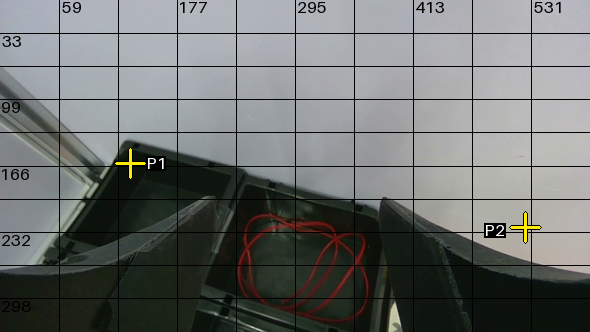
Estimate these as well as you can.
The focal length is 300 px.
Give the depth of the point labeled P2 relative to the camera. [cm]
25.0 centimeters
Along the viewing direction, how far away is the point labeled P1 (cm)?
35.4 centimeters
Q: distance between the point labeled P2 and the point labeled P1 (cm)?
41.0 centimeters
